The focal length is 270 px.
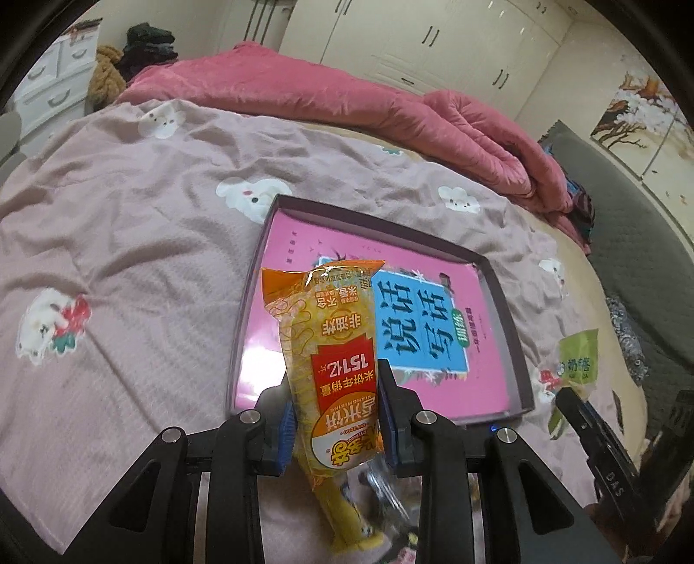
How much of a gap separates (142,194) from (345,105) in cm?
50.7

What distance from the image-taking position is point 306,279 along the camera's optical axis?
98 mm

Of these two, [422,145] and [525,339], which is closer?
[525,339]

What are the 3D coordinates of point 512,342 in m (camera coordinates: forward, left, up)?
(0.279, -0.210, -0.055)

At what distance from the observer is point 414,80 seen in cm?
178.0

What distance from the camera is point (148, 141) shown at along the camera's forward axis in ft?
0.920

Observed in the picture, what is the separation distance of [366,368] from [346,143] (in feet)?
1.399

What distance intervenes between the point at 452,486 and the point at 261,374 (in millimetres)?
166

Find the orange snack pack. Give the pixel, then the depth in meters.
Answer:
(333, 368), 0.094 meters

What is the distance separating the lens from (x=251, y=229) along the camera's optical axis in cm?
25.0

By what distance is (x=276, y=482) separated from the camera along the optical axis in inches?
5.69

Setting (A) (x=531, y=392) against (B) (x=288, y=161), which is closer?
(A) (x=531, y=392)

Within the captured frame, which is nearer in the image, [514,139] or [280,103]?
[280,103]

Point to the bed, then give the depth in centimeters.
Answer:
(130, 242), 18.7 centimeters

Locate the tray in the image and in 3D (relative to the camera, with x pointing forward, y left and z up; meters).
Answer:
(505, 312), at (0.300, -0.212, -0.020)

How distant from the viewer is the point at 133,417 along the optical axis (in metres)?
0.124

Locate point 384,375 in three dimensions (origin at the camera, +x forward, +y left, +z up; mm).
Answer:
(100, -17, -30)

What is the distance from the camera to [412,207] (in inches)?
14.67

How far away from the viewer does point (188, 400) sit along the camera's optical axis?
0.145m

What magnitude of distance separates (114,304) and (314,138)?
382 mm
